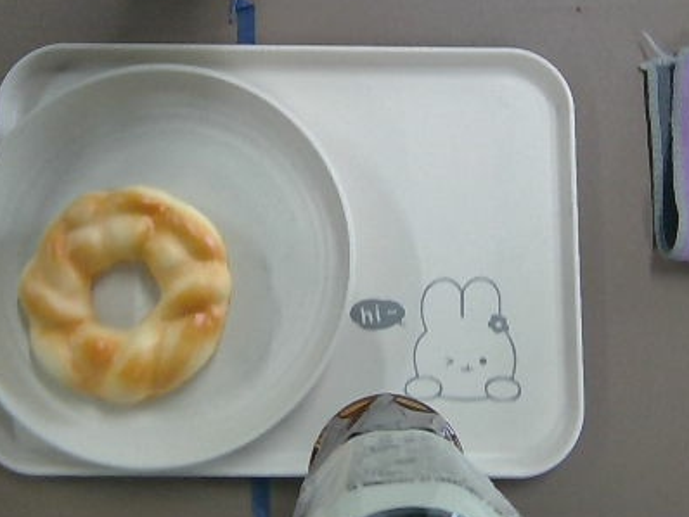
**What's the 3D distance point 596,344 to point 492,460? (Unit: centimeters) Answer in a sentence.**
Point 492,460 lies at a distance from point 596,344 of about 8.2 cm.

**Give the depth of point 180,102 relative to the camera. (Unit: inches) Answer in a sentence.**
Point 180,102 appears at a camera distance of 16.6 in.

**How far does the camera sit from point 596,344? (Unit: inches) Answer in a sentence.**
From the viewpoint of this photo, point 596,344 is 16.7 in away.

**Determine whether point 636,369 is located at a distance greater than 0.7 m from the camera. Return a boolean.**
False

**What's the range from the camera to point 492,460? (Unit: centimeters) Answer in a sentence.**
Point 492,460 sits 41.6 cm from the camera.

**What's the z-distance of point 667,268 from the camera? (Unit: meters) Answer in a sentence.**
The depth of point 667,268 is 0.428 m.

